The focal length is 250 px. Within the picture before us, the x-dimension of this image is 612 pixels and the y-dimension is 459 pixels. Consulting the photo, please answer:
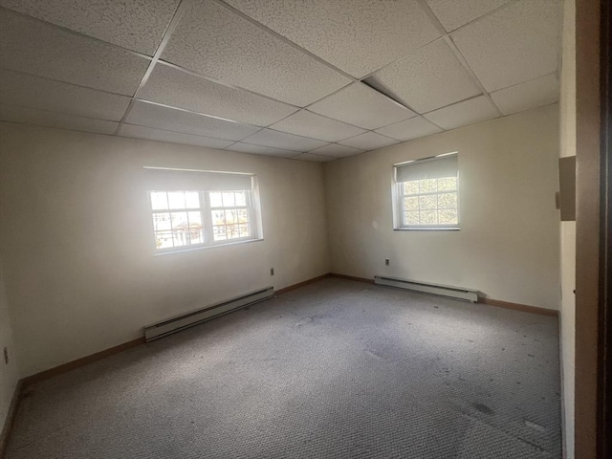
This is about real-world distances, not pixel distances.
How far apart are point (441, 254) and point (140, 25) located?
397cm

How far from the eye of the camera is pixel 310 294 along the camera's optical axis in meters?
4.26

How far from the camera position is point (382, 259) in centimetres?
438

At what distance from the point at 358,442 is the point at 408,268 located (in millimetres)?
2960

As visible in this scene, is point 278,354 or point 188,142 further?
point 188,142

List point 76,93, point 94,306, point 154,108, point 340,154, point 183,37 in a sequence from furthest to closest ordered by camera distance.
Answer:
point 340,154 > point 94,306 > point 154,108 > point 76,93 > point 183,37

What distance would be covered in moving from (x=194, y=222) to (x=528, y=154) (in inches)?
169

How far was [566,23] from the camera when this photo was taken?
3.89 ft

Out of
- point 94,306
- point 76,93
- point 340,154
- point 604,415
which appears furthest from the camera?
point 340,154

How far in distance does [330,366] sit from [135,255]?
2.49 meters

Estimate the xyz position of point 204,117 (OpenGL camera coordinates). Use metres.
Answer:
(-1.00, 1.10, -2.43)

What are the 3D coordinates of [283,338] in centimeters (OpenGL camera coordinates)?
(-25, -123, -280)

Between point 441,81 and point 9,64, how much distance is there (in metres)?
2.91

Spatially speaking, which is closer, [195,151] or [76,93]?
[76,93]

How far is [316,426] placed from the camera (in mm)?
1604

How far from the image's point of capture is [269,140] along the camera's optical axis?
3297 millimetres

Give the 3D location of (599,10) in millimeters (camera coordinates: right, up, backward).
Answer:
(468, 349, -396)

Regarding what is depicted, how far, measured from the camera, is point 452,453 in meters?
1.38

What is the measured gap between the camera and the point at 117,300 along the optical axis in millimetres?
2754

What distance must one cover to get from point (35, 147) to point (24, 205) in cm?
55

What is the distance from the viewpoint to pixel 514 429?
1503 mm

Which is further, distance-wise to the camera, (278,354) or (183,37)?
(278,354)

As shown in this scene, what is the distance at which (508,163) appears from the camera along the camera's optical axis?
3025 millimetres
